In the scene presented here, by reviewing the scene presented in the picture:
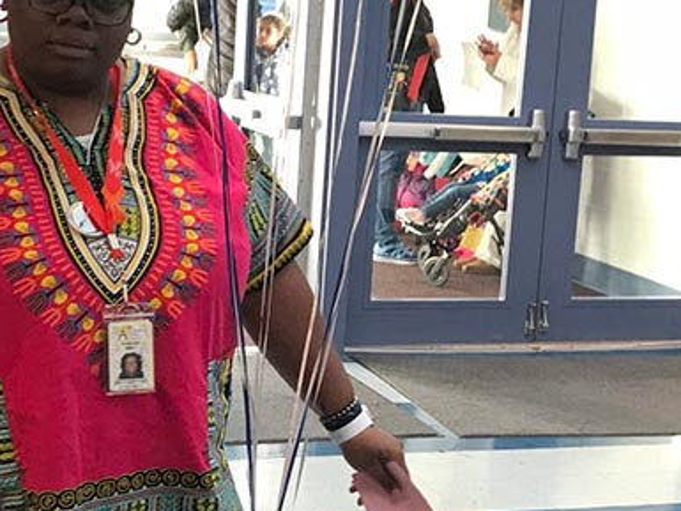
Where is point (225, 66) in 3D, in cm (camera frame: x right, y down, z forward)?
(-52, -86, 684)

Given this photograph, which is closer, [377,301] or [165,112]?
[165,112]

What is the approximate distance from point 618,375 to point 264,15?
7.23 feet

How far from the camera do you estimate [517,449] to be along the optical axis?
5213mm

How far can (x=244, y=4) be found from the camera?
6.73 meters

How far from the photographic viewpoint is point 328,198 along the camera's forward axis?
5939 mm

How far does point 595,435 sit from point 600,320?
1452 millimetres

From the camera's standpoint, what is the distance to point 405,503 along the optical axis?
83.5 inches

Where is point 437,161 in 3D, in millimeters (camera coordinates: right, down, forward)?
(415, -400, 6441)

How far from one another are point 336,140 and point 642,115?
1.66m

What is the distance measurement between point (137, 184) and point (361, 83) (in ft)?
13.8

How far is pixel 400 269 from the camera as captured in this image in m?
6.48

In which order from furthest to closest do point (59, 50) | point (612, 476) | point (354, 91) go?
point (354, 91), point (612, 476), point (59, 50)

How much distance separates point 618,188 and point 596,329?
65 cm

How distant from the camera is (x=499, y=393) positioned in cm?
592

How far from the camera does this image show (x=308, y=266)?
5.78m

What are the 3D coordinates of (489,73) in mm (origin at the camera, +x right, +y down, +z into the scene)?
(633, -777, 6436)

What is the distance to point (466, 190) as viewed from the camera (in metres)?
6.51

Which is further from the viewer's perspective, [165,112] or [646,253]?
[646,253]

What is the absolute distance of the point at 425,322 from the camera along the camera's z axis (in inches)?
256

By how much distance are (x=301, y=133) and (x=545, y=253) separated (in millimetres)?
1250

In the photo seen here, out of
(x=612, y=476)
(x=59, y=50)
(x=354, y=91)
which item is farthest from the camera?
(x=354, y=91)

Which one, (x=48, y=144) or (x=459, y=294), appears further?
(x=459, y=294)
